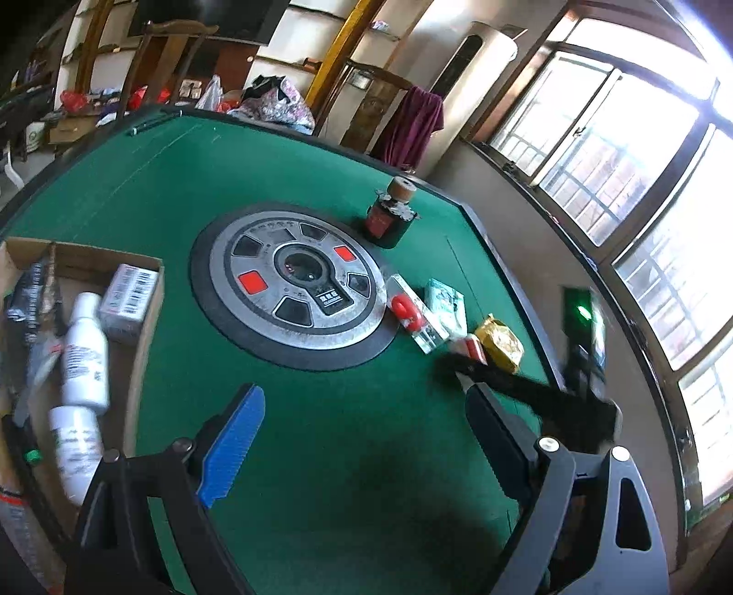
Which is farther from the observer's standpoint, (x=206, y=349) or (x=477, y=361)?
(x=477, y=361)

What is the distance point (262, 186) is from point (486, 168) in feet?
5.34

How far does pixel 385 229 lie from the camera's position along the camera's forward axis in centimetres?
35.7

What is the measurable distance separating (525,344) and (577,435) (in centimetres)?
30.7

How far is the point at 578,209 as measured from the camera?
1123 millimetres

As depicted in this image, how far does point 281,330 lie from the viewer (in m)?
0.23

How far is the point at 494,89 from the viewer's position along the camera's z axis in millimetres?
1368

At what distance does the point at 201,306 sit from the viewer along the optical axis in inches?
7.93

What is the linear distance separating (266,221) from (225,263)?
8.8 cm

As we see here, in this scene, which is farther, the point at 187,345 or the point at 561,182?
the point at 561,182

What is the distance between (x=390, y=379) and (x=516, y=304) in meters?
0.36

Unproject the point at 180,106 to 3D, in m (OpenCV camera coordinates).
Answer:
(-0.413, -0.451, 0.405)

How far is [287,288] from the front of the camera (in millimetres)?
254

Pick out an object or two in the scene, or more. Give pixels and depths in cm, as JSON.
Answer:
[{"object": "round grey control disc", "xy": [293, 286], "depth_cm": 26.0}, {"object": "small carton", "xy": [128, 298], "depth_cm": 13.5}, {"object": "cardboard box", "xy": [147, 321], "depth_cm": 14.1}]

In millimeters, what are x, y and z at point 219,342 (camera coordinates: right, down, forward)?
(-110, 26, 193)

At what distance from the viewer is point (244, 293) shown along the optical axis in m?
0.23

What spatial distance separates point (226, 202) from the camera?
11.46 inches
